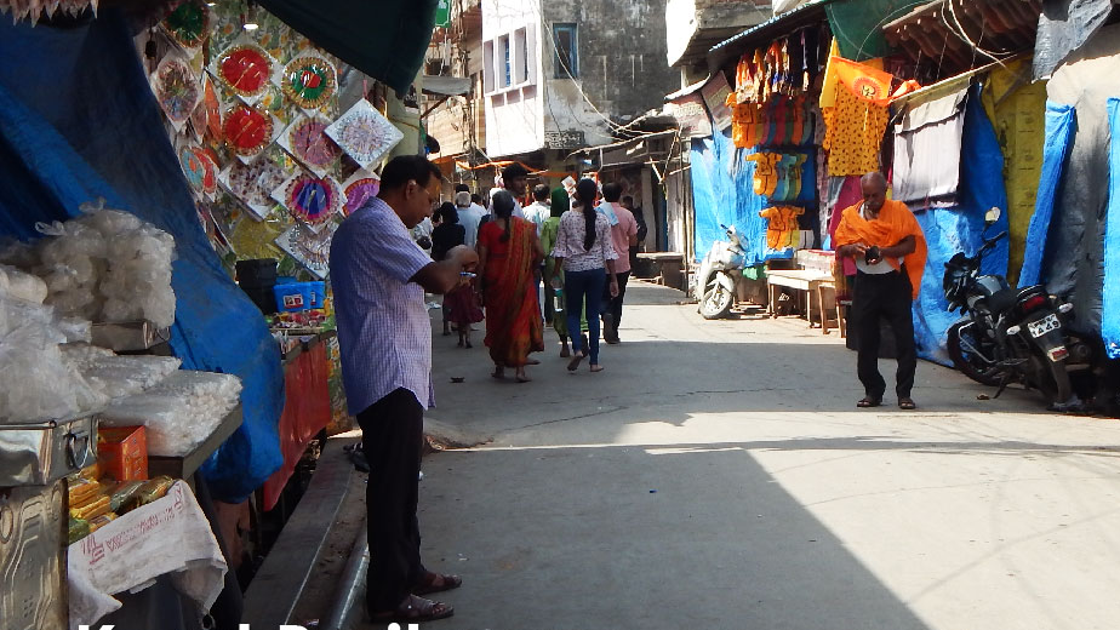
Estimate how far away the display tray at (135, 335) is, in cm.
441.0
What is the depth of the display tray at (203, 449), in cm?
368.2
